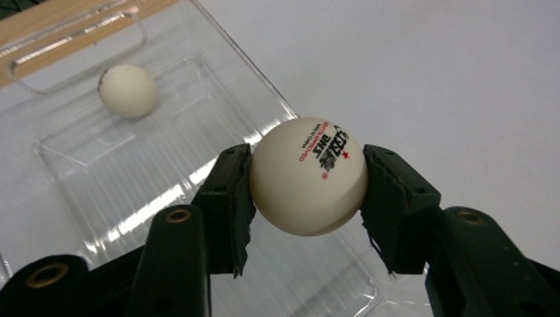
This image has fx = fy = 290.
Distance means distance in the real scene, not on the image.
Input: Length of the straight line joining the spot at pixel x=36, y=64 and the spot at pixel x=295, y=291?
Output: About 28.6 cm
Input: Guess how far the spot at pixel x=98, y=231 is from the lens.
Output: About 20.5 cm
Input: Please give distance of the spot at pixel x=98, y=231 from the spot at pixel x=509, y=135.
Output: About 34.4 cm
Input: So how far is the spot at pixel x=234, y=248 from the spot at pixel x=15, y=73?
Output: About 28.5 cm
